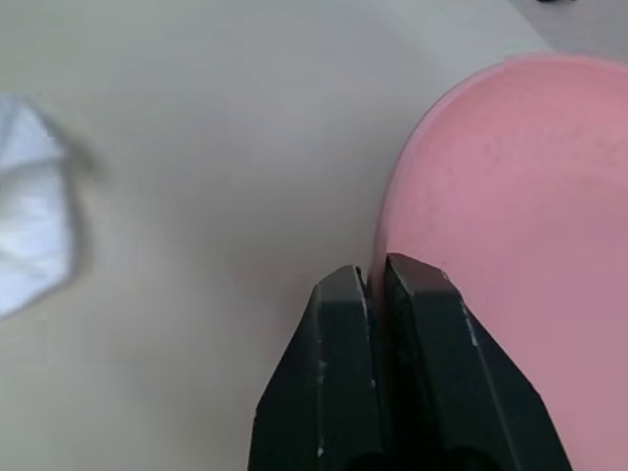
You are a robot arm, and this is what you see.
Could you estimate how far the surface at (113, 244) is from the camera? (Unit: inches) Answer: 7.8 in
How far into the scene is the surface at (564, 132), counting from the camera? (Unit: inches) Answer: 6.8 in
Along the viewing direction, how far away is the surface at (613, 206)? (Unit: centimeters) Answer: 17.7 cm
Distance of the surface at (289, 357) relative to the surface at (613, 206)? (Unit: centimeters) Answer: 14.7 cm
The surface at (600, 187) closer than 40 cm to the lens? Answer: yes
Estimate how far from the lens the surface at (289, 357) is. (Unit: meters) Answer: 0.070 m
